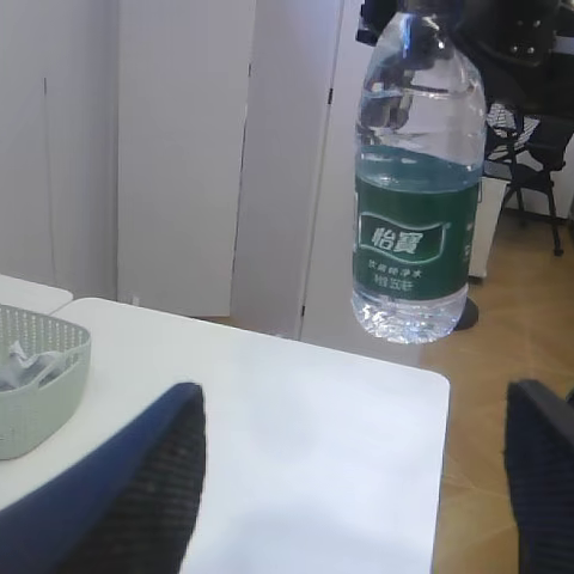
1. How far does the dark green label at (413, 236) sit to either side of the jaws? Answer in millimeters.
Right by 27 mm
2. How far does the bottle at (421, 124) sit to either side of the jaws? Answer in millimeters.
Right by 29 mm
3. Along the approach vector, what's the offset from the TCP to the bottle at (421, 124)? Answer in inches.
6.1 in
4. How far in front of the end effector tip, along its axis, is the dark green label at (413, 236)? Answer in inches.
6.1 in
